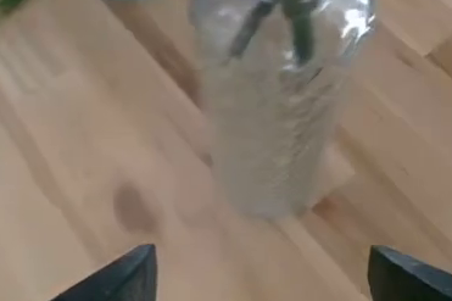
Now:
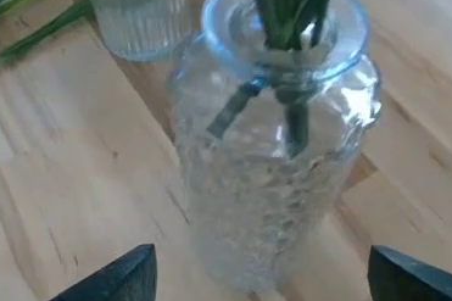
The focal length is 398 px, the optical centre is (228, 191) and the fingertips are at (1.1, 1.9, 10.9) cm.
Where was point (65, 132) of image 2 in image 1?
[66, 68]
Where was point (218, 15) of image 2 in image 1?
out of view
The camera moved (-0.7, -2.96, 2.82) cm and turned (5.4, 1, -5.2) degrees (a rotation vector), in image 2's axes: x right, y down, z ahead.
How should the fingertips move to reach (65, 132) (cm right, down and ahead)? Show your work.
In image 1: (66, 68)
Lens distortion: small
With the camera's turn undone = (66, 68) rotated by (-5.4, -1, 5.2) degrees = (72, 93)
Disparity in y = 93 - 132 = -39 px
Pixels from centre = 93 - 191 = -98 px
Depth = (focal length * move down - pixels from centre * move ahead) / disparity = (398 * (-2.96) - (-98) * 2.82) / (-39) = (-1178.08 - (-276.36)) / (-39) = -901.72 / (-39) = 23.1 cm
Right of the camera = (x - centre x) * depth / focal length = (65 - 228) * 23.1 / 398 = -9.5 cm
Down from the camera = (y - centre y) * depth / focal length = (132 - 191) * 23.1 / 398 = -3.4 cm
From the fingertips = (right, down, depth) - fingertips = (-9.5, -3.4, 23.1) - (1.1, 1.9, 10.9) = (-10.6, -5.3, 12.2) cm
Would closing now pinch that exact spot? no
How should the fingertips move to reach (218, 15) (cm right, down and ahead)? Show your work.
In image 1: out of view, so can't triangulate
Estimated depth ~ 9.7 cm
Right of the camera = (x - centre x) * depth / focal length = (218 - 228) * 9.7 / 398 = -0.2 cm
Down from the camera = (y - centre y) * depth / focal length = (15 - 191) * 9.7 / 398 = -4.3 cm
From the fingertips = (right, down, depth) - fingertips = (-0.2, -4.3, 9.7) - (1.1, 1.9, 10.9) = (-1.3, -6.2, -1.2) cm
Would closing now pinch that exact spot? no
